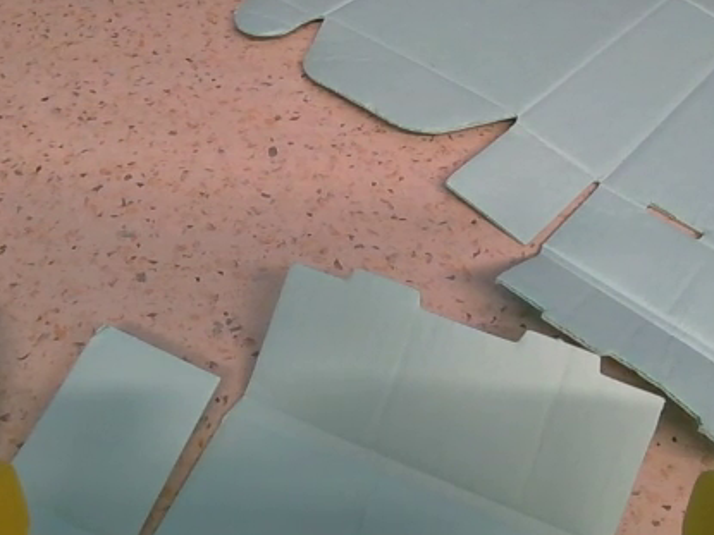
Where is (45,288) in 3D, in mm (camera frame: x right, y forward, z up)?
(-93, 197, -6)

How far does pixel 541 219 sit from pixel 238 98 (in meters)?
0.124

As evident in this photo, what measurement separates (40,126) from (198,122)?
5.8 cm

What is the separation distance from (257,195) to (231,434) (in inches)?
3.49

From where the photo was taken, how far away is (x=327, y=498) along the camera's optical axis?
0.161 meters

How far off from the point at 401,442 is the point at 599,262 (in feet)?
0.313

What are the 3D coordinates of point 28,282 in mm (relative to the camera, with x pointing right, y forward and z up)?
(-98, 197, -5)

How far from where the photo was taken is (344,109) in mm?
262

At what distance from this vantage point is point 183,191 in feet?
0.742

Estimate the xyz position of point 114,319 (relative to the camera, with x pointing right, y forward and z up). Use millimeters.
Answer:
(-70, 191, -15)

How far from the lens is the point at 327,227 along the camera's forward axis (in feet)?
0.722

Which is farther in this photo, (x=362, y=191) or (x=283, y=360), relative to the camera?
(x=362, y=191)

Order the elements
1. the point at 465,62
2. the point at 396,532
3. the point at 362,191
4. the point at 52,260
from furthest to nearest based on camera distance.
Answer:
the point at 465,62
the point at 362,191
the point at 52,260
the point at 396,532

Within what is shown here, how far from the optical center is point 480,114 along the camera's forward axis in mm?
265

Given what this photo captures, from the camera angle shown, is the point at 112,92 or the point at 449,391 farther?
the point at 112,92

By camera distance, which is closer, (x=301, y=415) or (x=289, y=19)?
(x=301, y=415)

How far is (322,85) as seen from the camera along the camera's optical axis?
26.8cm

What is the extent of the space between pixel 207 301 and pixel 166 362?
0.030 metres

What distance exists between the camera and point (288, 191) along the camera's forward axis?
23.0 cm

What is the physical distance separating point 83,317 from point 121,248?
2.7 cm

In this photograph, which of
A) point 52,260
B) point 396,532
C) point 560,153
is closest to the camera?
point 396,532

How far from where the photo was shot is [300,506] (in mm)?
159

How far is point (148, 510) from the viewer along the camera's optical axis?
15.5 cm
